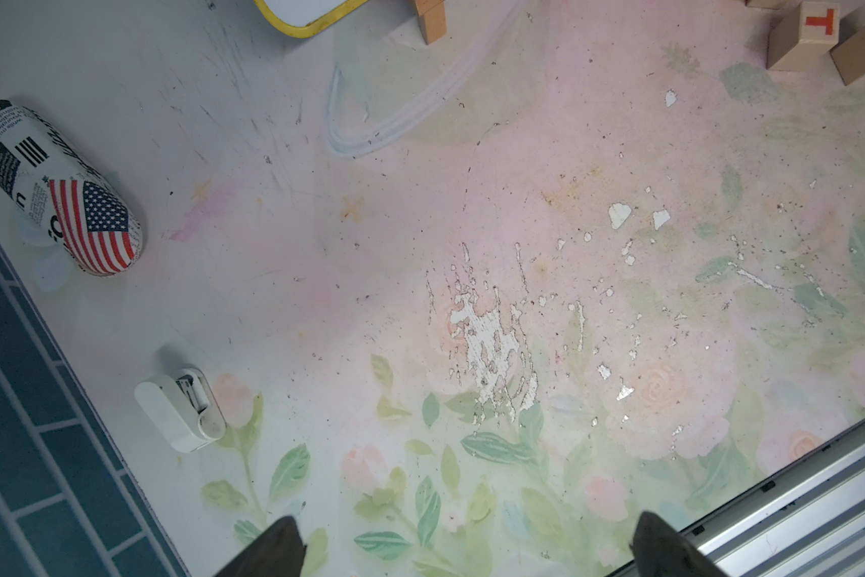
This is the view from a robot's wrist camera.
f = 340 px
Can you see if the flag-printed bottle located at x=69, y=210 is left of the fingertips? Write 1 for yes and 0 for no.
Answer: 1
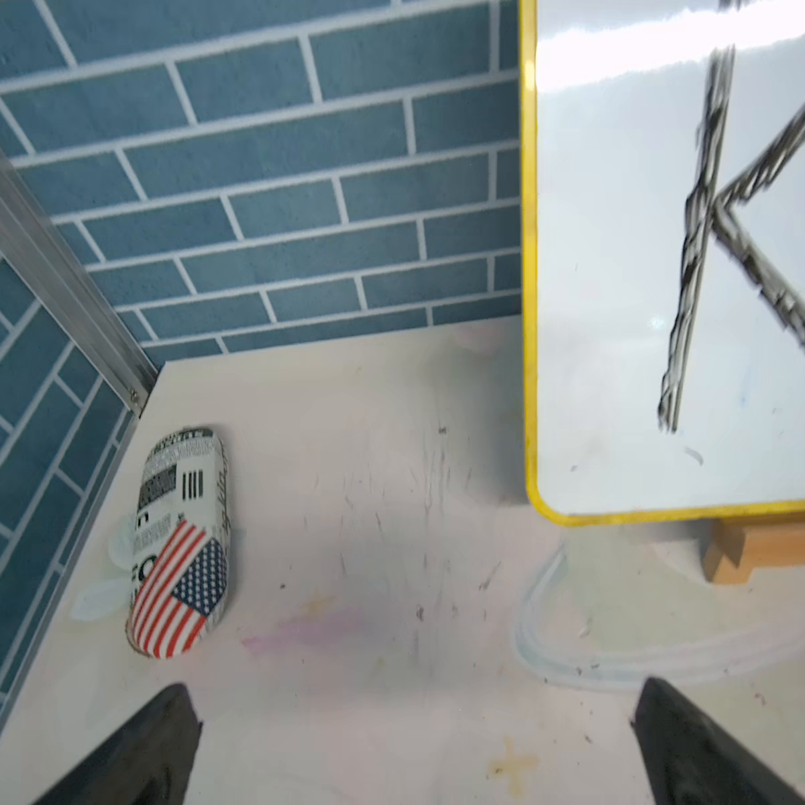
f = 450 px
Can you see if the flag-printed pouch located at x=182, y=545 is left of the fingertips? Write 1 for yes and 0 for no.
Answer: 1
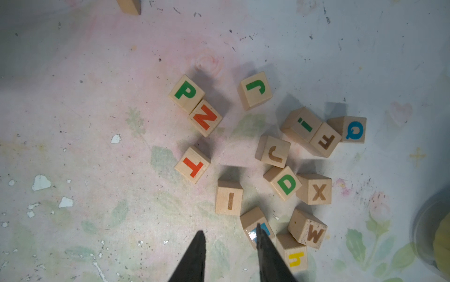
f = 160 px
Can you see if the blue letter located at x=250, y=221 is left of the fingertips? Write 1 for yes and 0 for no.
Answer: 0
